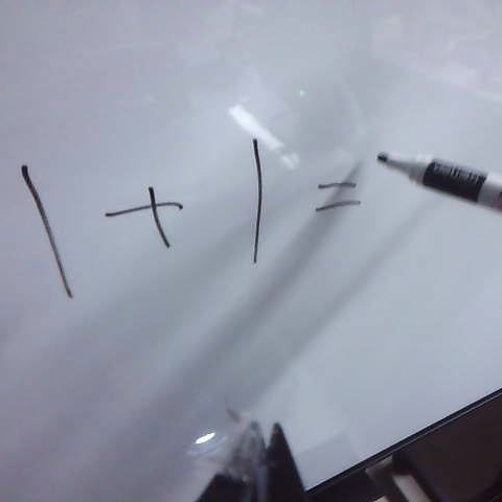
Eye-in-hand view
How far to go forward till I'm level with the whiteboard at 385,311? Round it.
9 in
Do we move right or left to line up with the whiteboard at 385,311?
Right
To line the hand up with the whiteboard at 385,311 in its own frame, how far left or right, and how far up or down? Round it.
2 in to the right and 5 in down
